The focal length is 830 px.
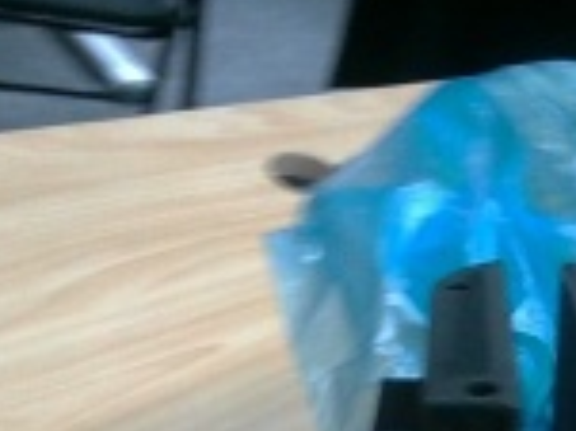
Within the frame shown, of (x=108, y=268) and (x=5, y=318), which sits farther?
(x=108, y=268)

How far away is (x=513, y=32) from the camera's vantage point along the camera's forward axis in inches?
55.93

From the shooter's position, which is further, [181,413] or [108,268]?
[108,268]

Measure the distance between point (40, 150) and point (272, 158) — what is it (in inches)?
5.30

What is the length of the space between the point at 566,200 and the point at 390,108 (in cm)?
48.1

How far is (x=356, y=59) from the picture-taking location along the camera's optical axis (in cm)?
165.0

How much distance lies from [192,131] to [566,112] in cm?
36.6

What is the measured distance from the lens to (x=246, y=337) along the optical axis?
1.309 ft

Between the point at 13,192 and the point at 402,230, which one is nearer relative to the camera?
the point at 402,230

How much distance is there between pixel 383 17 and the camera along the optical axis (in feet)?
5.160

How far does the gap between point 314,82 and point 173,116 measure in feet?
4.993

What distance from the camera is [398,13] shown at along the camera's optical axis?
5.077ft

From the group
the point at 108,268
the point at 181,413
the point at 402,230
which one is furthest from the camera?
the point at 108,268

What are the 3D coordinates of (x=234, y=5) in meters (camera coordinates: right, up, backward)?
(-0.124, 0.543, -2.300)

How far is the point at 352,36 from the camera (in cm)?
163.3

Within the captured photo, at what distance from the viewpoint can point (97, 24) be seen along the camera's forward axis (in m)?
1.127

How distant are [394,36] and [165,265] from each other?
1.226 m

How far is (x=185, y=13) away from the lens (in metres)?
1.154

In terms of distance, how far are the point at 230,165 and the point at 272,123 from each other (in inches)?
2.81

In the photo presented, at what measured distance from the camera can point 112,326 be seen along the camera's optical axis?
388 mm

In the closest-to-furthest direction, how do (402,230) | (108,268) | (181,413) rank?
(402,230)
(181,413)
(108,268)

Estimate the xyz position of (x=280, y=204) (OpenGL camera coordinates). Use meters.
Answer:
(-0.002, 0.006, -0.500)

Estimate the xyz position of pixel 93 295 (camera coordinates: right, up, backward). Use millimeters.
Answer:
(-87, -38, -402)
